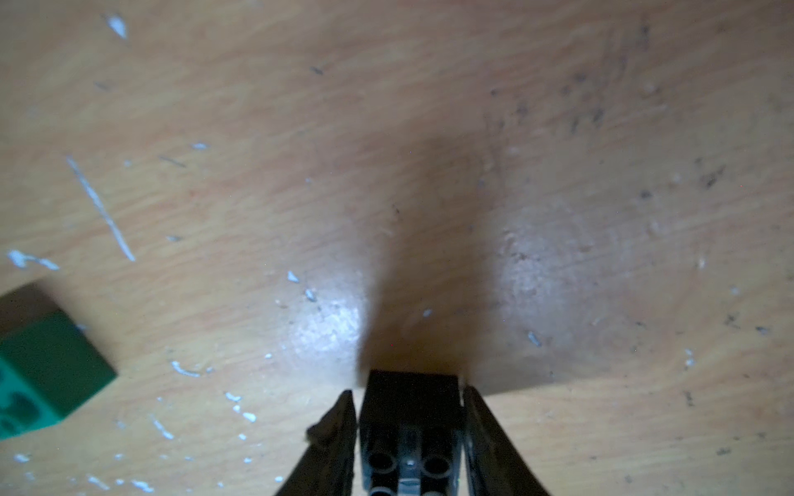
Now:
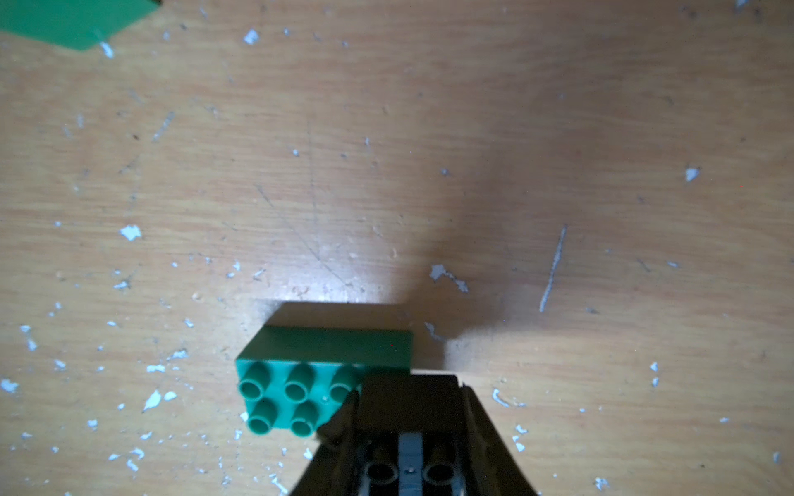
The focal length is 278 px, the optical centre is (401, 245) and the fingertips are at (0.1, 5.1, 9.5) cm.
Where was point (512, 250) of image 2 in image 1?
[51, 206]
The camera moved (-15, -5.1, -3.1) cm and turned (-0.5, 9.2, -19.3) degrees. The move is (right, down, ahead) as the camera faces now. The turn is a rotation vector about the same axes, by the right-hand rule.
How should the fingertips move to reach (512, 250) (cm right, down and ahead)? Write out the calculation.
Same point in image 1: (51, 206)
Lens distortion: small
With the camera's turn undone = (51, 206) rotated by (0.5, -9.2, 19.3) degrees = (-50, 41)
Shift in x = -50 - 512 = -562 px
Pixels from centre = -50 - 401 = -451 px
Depth = (focal length × move right - pixels from centre × move ahead) / shift = (278 × (-15) - (-451) × (-3.1)) / (-562) = (-4170 - 1398.1) / (-562) = -5568.1 / (-562) = 9.9 cm
Right of the camera = (x - centre x) × depth / focal length = (512 - 401) × 9.9 / 278 = 4.0 cm
Down from the camera = (y - centre y) × depth / focal length = (250 - 245) × 9.9 / 278 = 0.2 cm
From the fingertips = (right, down, depth) - fingertips = (4.0, 0.2, 9.9) - (0.1, 5.1, 9.5) = (3.9, -4.9, 0.4) cm
Between the fingers? no
